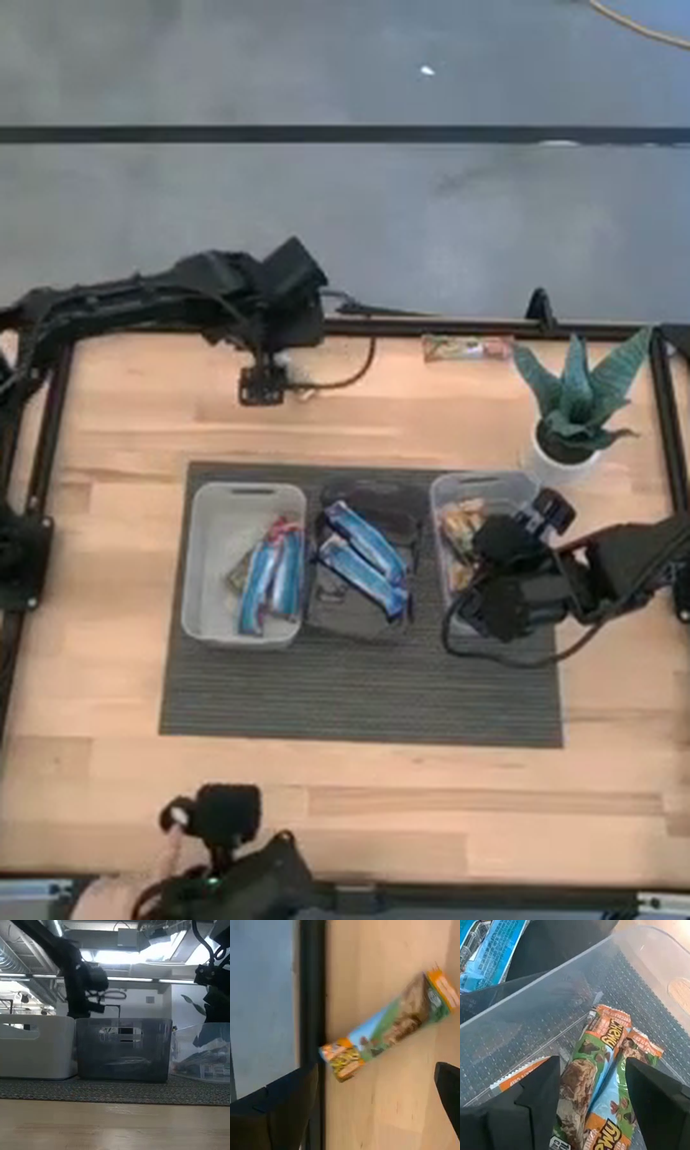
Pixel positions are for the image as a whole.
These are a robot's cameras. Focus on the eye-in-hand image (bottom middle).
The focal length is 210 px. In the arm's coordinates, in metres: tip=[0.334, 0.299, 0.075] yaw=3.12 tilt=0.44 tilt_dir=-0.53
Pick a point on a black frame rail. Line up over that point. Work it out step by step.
Black frame rail: pixel (312, 997)
Spot straight below the gripper: (397, 1047)
Offset right in the image ≈ -0.074 m
Offset up in the image ≈ 0.044 m
Image right, in the arm's axes = (cos(yaw), sin(yaw)) = (cos(3.12), sin(3.12)) = (-1.000, 0.022)
Image up, in the arm's axes = (-sin(yaw), cos(yaw)) = (-0.022, -1.000)
Move = offset right * image right + offset up * image up = -0.074 * (-1.000, 0.022) + 0.044 * (-0.022, -1.000) = (0.073, -0.046) m
Target = tip + move = (0.334, 0.299) + (0.073, -0.046) = (0.407, 0.253) m
Distance to move = sqrt(0.073^2 + (-0.046)^2) = 0.086 m
Lined up before the move (within 0.02 m)? 0.086 >= 0.02, so no
